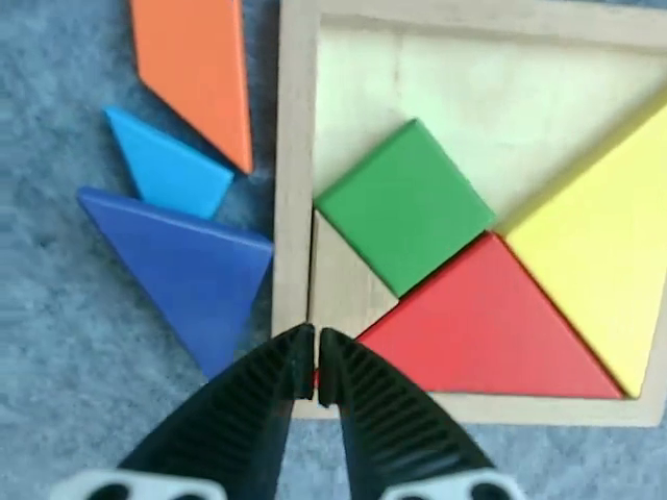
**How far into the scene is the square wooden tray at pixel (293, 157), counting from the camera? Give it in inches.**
5 in

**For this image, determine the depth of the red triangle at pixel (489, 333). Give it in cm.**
13 cm

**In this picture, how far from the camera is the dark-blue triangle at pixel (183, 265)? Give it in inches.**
5 in

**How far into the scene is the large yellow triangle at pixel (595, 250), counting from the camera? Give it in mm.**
130 mm

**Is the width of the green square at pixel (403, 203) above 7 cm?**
no

